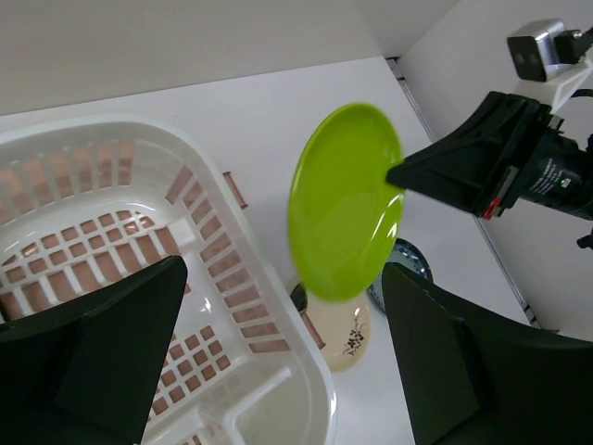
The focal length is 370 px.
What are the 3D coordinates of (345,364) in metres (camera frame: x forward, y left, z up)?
(0.550, -0.073, -0.210)

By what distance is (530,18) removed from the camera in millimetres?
658

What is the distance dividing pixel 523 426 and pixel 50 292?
43.0cm

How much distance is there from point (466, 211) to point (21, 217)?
1.514ft

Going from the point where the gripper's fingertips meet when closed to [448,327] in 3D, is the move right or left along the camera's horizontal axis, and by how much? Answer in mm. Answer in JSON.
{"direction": "right", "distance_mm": 41}

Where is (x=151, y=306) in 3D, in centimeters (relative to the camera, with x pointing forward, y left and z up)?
(11.9, 4.7, -2.6)

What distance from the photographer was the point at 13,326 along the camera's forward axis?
77 millimetres

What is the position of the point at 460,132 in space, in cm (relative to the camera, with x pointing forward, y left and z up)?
(31.4, -14.2, 8.1)

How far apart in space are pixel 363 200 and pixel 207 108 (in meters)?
0.382

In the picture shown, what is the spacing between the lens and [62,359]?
7.4cm

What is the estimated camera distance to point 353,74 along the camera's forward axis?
765 millimetres

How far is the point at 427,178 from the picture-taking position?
0.314 meters

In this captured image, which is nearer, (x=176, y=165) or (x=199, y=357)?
(x=176, y=165)

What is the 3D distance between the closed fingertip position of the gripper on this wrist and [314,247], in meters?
0.117

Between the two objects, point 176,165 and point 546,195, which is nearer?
point 546,195

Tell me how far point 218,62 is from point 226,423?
19.51 inches

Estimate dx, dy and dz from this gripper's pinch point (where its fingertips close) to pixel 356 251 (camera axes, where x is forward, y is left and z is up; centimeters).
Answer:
(15.4, -5.6, -0.5)

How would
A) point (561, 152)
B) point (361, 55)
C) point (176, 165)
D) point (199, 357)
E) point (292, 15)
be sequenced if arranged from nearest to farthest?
point (561, 152)
point (176, 165)
point (199, 357)
point (292, 15)
point (361, 55)

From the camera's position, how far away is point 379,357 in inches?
23.10

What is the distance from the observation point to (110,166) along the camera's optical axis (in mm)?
407

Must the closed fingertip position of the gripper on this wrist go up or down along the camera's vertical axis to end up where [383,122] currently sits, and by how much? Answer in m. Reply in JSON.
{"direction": "up", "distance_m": 0.097}

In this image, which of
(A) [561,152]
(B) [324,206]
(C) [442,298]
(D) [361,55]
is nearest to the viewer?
(C) [442,298]

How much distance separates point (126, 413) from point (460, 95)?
88.6cm

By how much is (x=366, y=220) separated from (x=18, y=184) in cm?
33.3

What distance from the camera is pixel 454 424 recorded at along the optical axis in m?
0.081

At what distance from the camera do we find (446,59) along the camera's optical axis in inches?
31.59

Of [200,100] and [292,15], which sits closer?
[292,15]
